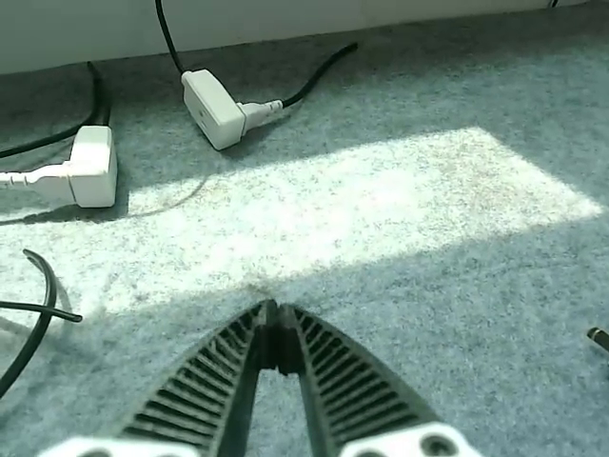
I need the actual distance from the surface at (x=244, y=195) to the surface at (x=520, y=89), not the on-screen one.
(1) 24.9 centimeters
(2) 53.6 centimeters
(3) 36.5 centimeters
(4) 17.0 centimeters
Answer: 1
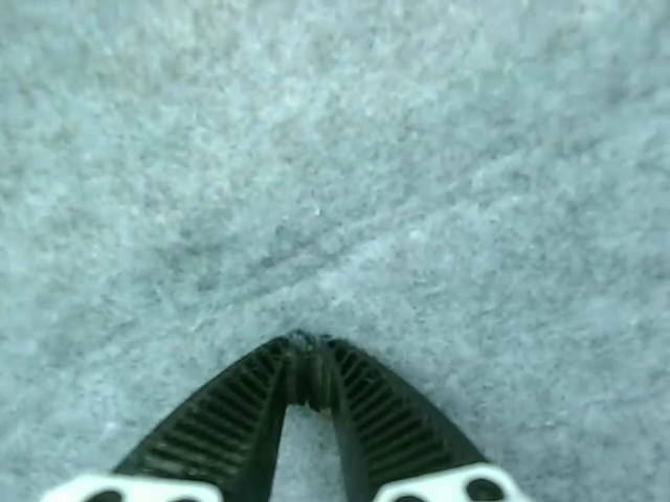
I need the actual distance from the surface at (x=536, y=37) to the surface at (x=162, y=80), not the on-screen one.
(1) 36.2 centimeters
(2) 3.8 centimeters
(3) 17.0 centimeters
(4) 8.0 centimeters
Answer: 4
